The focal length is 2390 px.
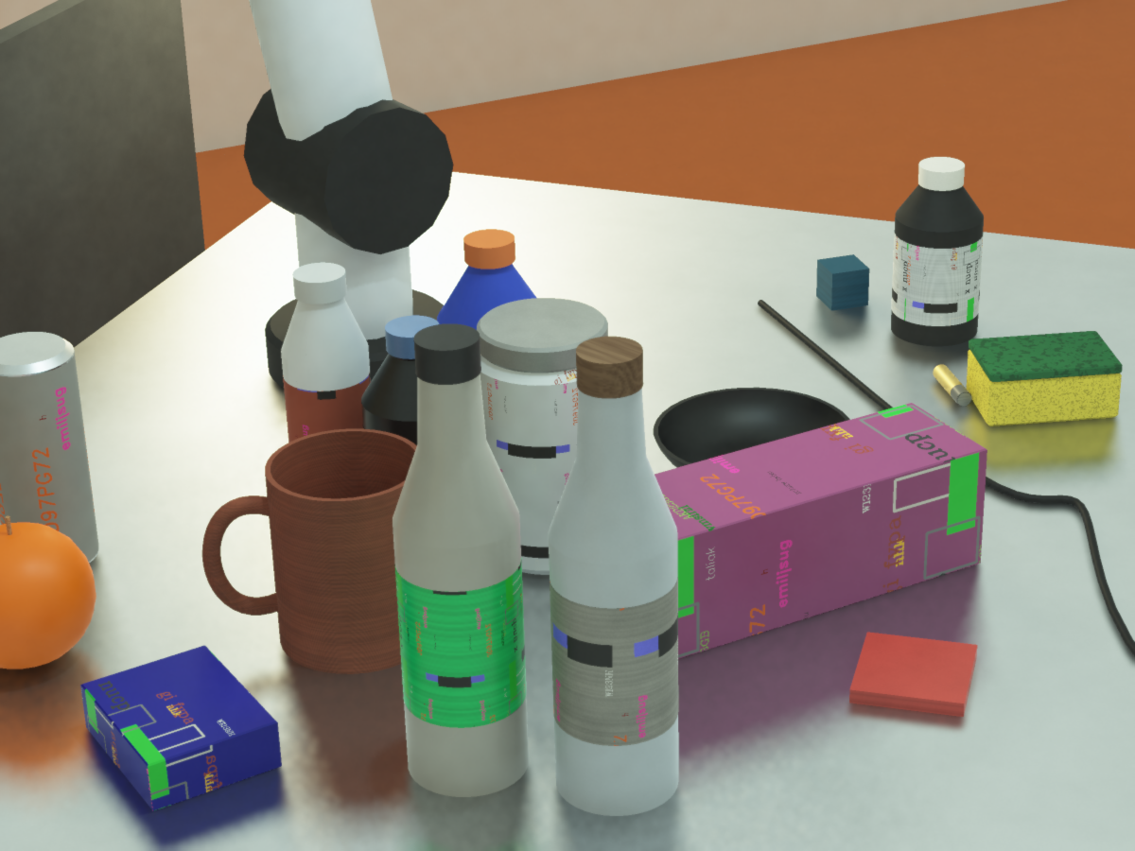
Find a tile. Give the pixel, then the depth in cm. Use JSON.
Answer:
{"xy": [914, 674], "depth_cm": 123.3}

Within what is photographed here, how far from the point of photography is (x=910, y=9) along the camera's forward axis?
5180mm

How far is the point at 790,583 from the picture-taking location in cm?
128.4

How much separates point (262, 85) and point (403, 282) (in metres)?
3.109

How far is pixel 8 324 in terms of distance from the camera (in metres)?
1.814

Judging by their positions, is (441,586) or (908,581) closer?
(441,586)

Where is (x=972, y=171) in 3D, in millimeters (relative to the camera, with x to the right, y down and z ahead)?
(744, -466, 4387)

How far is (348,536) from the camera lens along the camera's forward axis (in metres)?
1.225

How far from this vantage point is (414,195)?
4.997ft

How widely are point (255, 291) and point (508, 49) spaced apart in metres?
3.130

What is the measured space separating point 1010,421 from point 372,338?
0.415 m

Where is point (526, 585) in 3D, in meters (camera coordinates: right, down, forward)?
(-0.023, 0.090, 1.340)

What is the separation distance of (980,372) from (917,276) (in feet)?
0.369

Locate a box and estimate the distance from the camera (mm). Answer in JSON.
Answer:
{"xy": [181, 726], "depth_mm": 1171}

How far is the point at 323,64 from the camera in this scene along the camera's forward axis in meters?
1.472

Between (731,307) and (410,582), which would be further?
(731,307)

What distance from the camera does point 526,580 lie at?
4.417 feet

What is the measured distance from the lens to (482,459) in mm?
1100

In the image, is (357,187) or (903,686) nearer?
(903,686)
